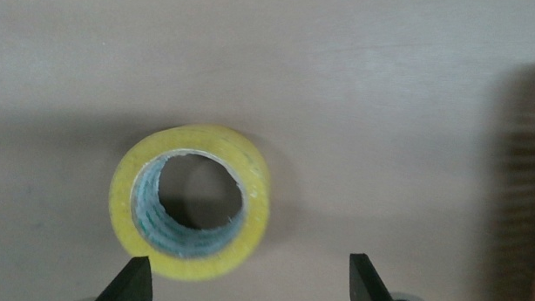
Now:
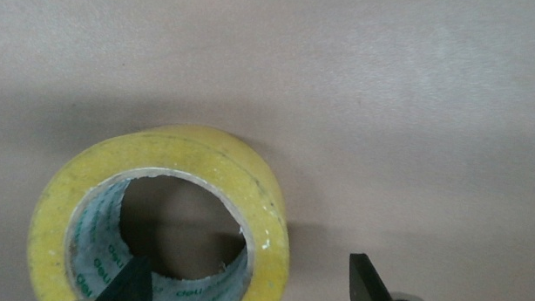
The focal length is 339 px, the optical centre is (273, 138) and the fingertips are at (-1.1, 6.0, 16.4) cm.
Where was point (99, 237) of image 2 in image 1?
[147, 199]
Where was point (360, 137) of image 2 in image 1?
[319, 127]
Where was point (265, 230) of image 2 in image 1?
[253, 185]
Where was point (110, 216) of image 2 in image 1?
[152, 187]
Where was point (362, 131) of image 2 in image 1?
[321, 123]
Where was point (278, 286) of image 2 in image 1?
[262, 220]
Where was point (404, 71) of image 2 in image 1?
[346, 80]
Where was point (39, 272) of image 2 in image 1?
[116, 216]
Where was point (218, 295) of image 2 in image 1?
[225, 232]
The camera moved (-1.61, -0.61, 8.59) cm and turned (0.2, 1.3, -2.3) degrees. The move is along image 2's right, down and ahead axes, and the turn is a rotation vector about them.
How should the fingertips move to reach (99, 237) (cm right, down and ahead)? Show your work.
Match in image 1: (147, 199)
Lens distortion: small
With the camera's turn undone = (147, 199) rotated by (-0.2, -1.3, 2.3) degrees = (136, 195)
Shift in y = 195 - 237 = -42 px
Pixels from centre = 195 - 138 = 57 px
Depth = (focal length * move down - pixels from centre * move ahead) / shift = (339 * (-0.61) - 57 * 8.59) / (-42) = (-206.79 - 489.63) / (-42) = -696.42 / (-42) = 16.6 cm
Right of the camera = (x - centre x) * depth / focal length = (99 - 273) * 16.6 / 339 = -8.5 cm
Down from the camera = (y - centre y) * depth / focal length = (237 - 138) * 16.6 / 339 = 4.8 cm
Offset = (right, down, depth) - fingertips = (-8.5, 4.8, 16.6) - (-1.1, 6.0, 16.4) = (-7.4, -1.2, 0.2) cm
Would closing now pinch that exact spot? no
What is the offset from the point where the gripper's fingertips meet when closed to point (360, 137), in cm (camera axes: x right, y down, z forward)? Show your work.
Match in image 1: (319, 127)
Lens distortion: small
With the camera's turn undone = (319, 127) rotated by (-0.2, -1.3, 2.3) degrees = (312, 130)
Shift in x = 312 - 360 = -48 px
Pixels from centre = 312 - 273 = 39 px
Depth = (focal length * move right - pixels from centre * move ahead) / shift = (339 * (-1.61) - 39 * 8.59) / (-48) = (-545.79 - 335.01) / (-48) = -880.8 / (-48) = 18.3 cm
Right of the camera = (x - centre x) * depth / focal length = (360 - 273) * 18.3 / 339 = 4.7 cm
Down from the camera = (y - centre y) * depth / focal length = (137 - 138) * 18.3 / 339 = -0.1 cm
Offset = (right, down, depth) - fingertips = (4.7, -0.1, 18.3) - (-1.1, 6.0, 16.4) = (5.8, -6.1, 1.9) cm
Would closing now pinch that exact spot? no
